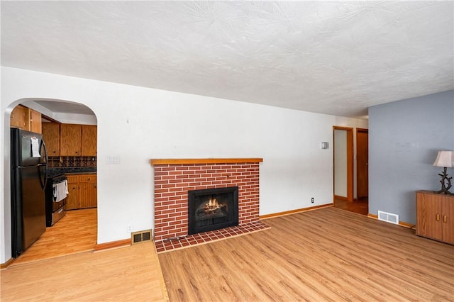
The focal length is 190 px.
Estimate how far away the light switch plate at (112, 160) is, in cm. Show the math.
Endpoints: (105, 160), (120, 160)
Actual size ≈ 20.5 cm
Apparent size = 120 - 105 = 15 px
Depth = focal length * actual size / apparent size = 190 * 20.5 / 15 = 259.7 cm
